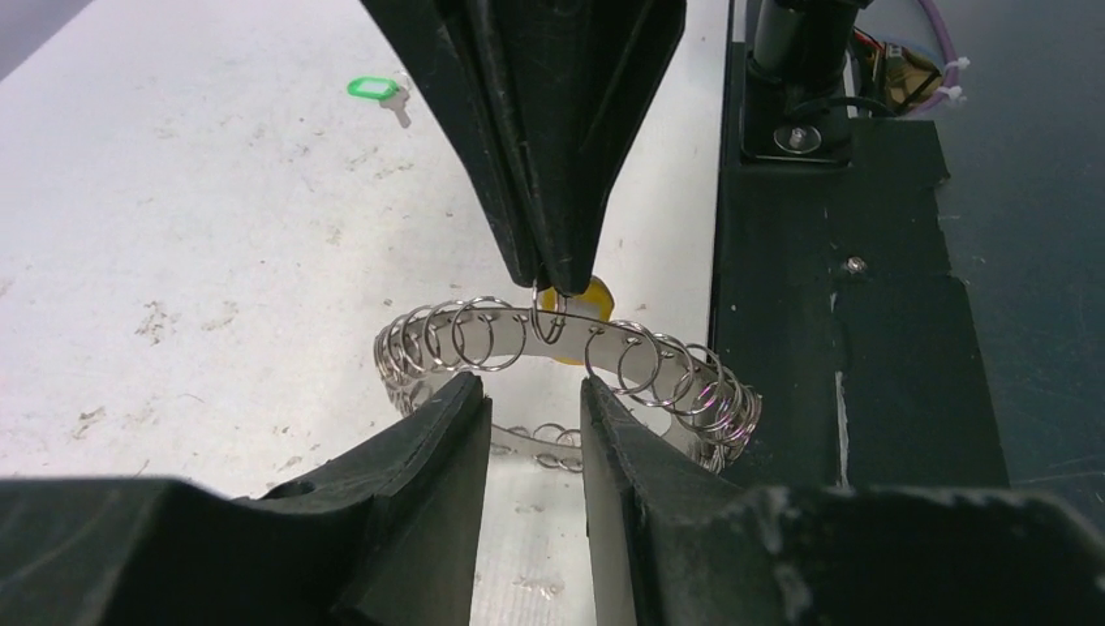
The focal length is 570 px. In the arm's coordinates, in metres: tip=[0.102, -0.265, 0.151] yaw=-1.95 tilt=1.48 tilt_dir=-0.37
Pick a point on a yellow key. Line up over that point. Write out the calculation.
Yellow key: pixel (592, 305)
Going straight down, the gripper lands at: (570, 525)
Gap right in the picture ≈ 0.017 m
Gap up in the picture ≈ 0.023 m
Picture right, in the arm's axes = (cos(yaw), sin(yaw)) = (cos(-1.95), sin(-1.95)) = (-0.370, -0.929)
Picture up, in the arm's axes = (-sin(yaw), cos(yaw)) = (0.929, -0.370)
Move = gap right × picture right + gap up × picture up = 0.017 × (-0.370, -0.929) + 0.023 × (0.929, -0.370) = (0.015, -0.024) m
Goal = tip + move = (0.102, -0.265) + (0.015, -0.024) = (0.117, -0.289) m
Length of the move = √(0.015² + (-0.024)²) = 0.028 m
Lined up to begin with (within 0.02 m)? 0.028 ≥ 0.02, so no
